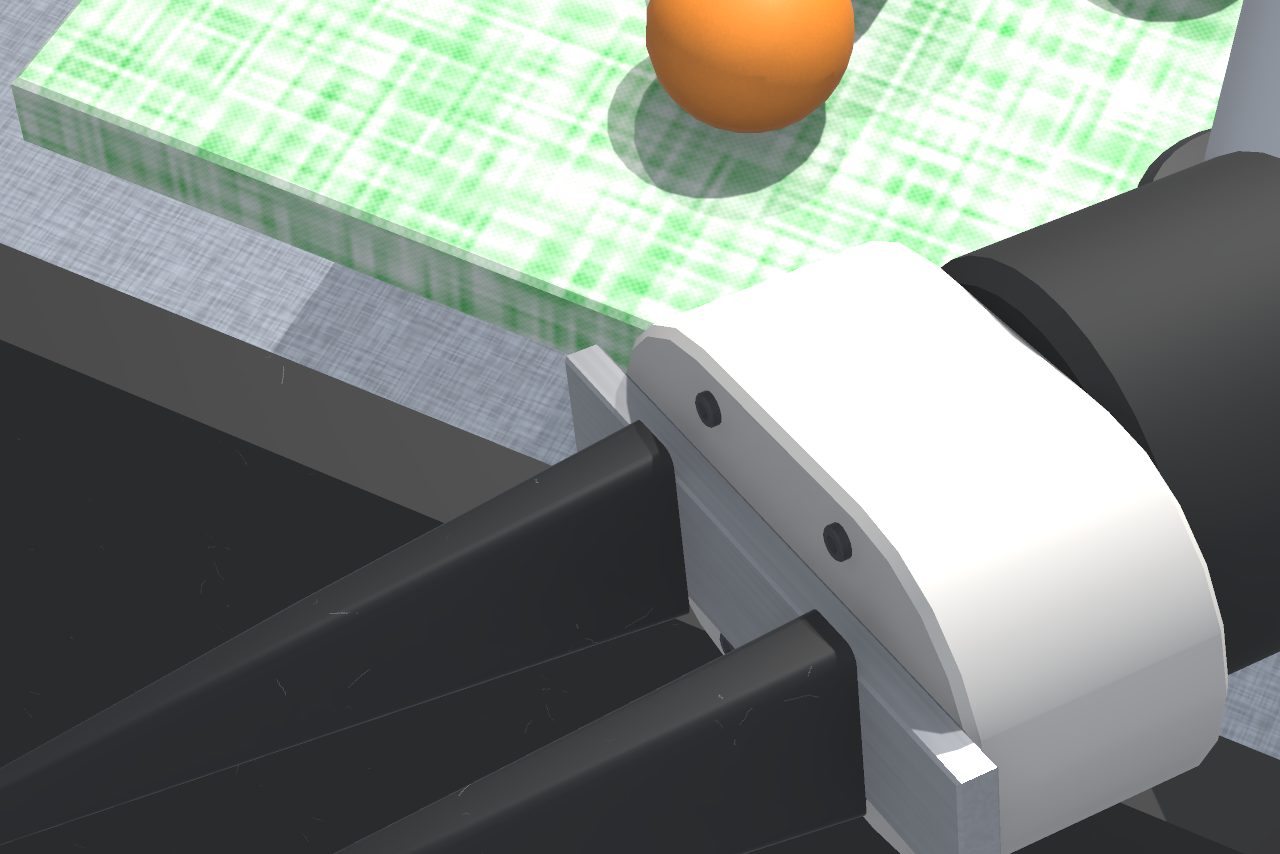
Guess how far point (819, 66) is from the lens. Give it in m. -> The depth is 0.878 m.
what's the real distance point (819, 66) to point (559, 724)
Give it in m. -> roughly 0.346 m
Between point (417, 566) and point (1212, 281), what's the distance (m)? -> Roughly 0.112 m in a straight line.
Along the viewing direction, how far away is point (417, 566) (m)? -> Estimated at 0.398 m.
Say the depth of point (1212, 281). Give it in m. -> That's 0.396 m.
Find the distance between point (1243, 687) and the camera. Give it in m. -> Looks like 1.854 m.
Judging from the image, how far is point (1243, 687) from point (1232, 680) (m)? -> I get 0.008 m.
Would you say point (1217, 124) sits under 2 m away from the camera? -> yes
